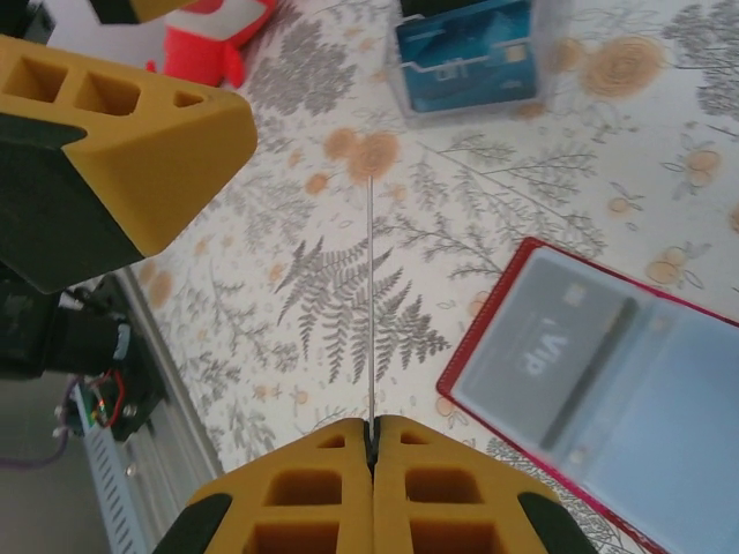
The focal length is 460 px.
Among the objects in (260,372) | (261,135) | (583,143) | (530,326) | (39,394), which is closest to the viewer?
(530,326)

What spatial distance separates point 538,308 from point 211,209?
34.1cm

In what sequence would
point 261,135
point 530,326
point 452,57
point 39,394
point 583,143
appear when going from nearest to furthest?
1. point 530,326
2. point 583,143
3. point 452,57
4. point 261,135
5. point 39,394

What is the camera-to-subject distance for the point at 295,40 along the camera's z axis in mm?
468

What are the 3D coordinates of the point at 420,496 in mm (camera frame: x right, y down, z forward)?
(8, 35, 72)

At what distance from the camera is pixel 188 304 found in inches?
16.97

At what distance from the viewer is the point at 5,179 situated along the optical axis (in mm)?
84

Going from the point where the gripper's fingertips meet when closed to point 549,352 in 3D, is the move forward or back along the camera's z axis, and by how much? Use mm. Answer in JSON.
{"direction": "forward", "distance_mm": 139}

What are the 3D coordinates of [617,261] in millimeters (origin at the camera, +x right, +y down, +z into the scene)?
(128, -8, 236)

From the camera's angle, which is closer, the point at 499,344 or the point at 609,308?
the point at 609,308

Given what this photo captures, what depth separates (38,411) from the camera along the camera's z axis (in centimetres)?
53.3

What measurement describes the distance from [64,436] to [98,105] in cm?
50.1

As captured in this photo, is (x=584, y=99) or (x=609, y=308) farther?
(x=584, y=99)

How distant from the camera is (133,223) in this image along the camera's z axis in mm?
98

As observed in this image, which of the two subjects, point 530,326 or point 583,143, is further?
point 583,143

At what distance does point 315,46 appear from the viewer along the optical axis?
0.444 meters

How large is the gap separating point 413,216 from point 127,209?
0.780 ft

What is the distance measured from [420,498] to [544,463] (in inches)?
6.92

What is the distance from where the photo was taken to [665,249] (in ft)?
0.736

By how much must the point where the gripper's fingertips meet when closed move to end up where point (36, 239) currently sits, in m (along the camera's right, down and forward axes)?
(-0.074, -0.042, 0.005)

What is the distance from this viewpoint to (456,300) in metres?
0.279

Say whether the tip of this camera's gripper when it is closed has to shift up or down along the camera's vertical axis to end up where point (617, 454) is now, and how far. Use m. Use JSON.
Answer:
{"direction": "down", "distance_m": 0.046}

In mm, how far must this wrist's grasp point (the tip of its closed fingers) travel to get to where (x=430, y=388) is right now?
184

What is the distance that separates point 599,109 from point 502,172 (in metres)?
0.064

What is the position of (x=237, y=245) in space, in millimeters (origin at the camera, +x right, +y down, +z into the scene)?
(-122, -28, 417)

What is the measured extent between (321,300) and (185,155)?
247mm

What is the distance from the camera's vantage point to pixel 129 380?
42.8 cm
